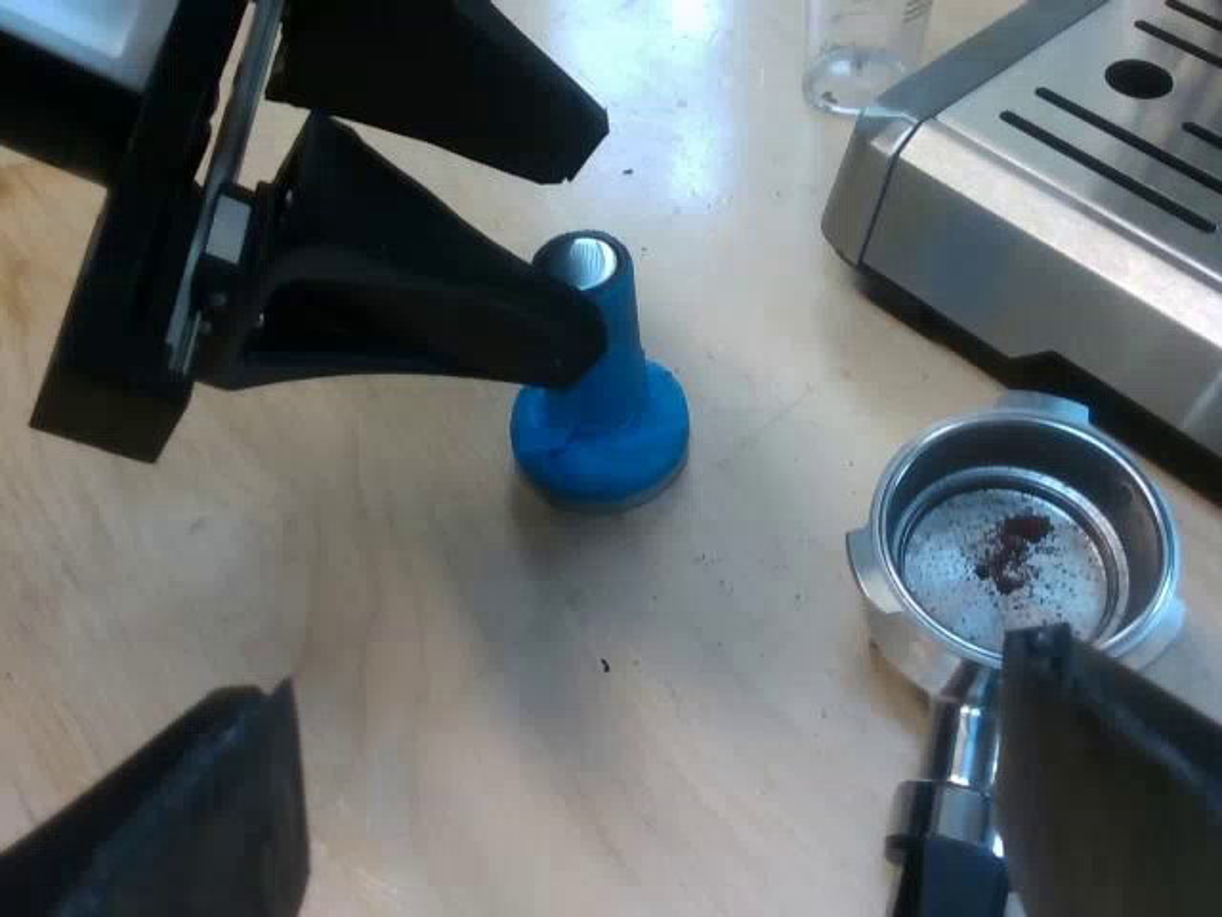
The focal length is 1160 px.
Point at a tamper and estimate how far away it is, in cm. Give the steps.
Location: (598, 421)
Opposite edges: (599, 232), (599, 507)
Size in the image = 507 - 232 = 275 px
Physical size: about 7.5 cm
Depth = focal length * physical size / size in the image = 1160 * 7.5 / 275 = 31.6 cm
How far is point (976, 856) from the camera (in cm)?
22.5
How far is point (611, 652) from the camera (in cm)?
29.5
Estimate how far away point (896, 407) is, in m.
0.339
